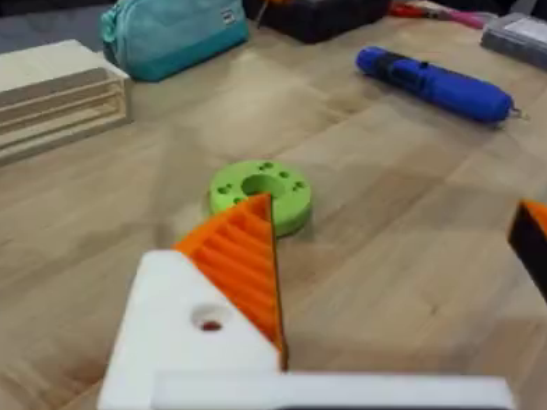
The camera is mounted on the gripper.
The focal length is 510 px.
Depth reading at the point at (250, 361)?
4.9 in

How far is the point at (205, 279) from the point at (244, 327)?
1.0 in

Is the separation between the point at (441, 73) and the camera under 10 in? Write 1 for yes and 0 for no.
0

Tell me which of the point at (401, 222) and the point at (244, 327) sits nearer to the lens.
the point at (244, 327)

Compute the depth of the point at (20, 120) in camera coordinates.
18.5 in

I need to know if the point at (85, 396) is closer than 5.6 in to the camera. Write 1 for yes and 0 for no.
0

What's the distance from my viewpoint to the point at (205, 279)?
6.1 in

